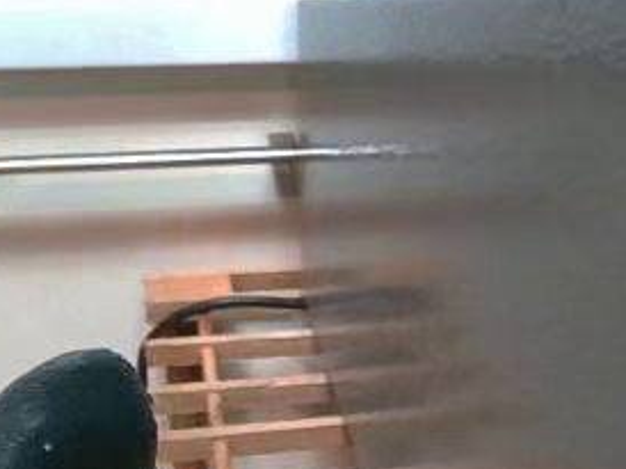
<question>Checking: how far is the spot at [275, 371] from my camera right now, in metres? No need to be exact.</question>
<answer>0.50 metres, roughly.</answer>
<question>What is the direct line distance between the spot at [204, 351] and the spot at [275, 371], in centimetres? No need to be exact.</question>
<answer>4 centimetres or so.</answer>
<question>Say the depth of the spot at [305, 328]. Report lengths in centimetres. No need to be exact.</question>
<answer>Roughly 53 centimetres from the viewpoint.</answer>
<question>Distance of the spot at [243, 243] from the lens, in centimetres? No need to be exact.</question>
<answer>I'd say 57 centimetres.</answer>
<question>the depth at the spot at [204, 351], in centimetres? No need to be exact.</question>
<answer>Maybe 49 centimetres.</answer>
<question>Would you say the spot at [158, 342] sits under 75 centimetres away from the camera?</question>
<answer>yes</answer>
